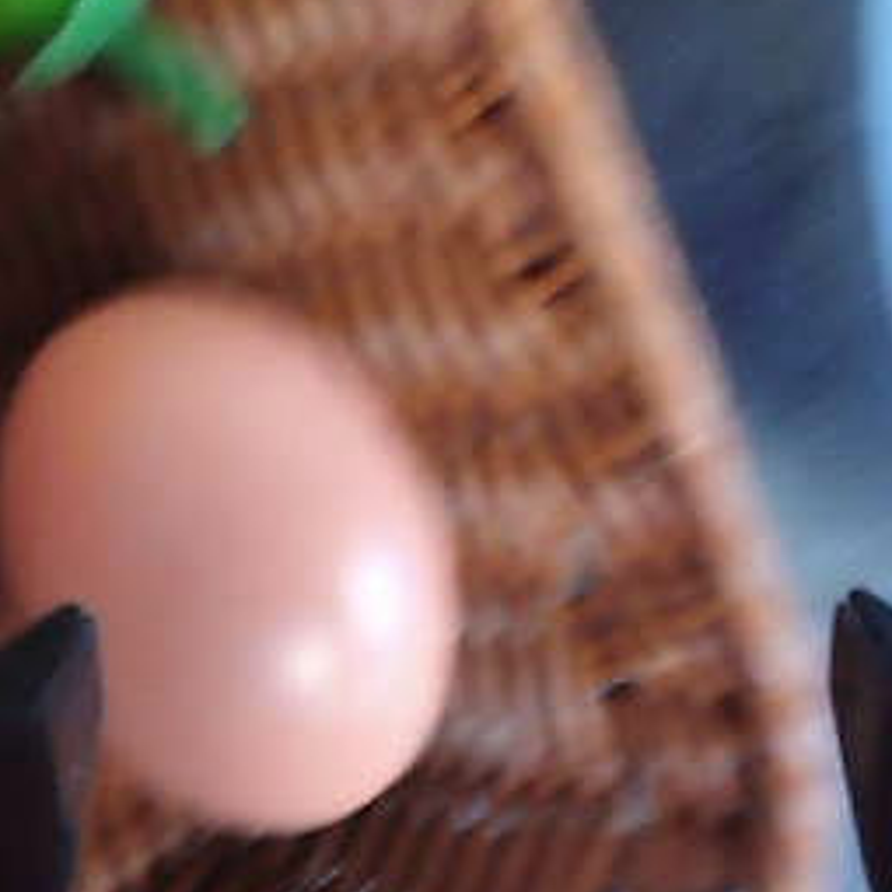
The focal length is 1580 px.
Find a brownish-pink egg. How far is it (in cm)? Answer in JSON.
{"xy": [208, 484], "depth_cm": 15.8}
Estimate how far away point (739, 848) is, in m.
0.179
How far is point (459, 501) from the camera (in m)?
0.188
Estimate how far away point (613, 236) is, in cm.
17.7
